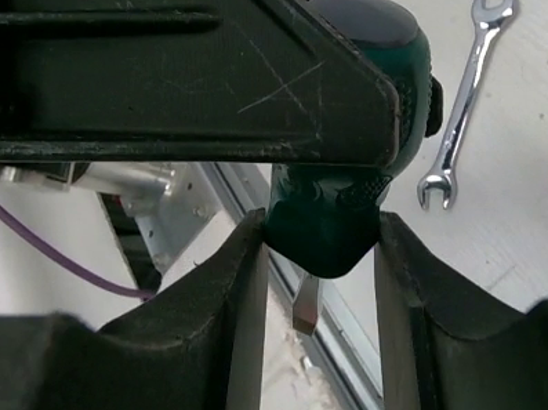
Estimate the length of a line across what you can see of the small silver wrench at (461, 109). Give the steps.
Real size ≈ 12.2 cm
Opposite edges: (435, 190), (494, 8)
Size in the image = √((494 − 435)² + (190 − 8)²) = 191 px
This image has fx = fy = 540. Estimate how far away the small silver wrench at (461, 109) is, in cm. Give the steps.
Distance = focal length × real size ÷ size in the image = 540 × 12.2 ÷ 191 = 34.5 cm
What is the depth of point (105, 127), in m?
0.099
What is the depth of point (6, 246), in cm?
63.3
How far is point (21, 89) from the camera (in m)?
0.100
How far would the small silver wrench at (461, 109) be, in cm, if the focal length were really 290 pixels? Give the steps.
Distance = focal length × real size ÷ size in the image = 290 × 12.2 ÷ 191 = 18.5 cm
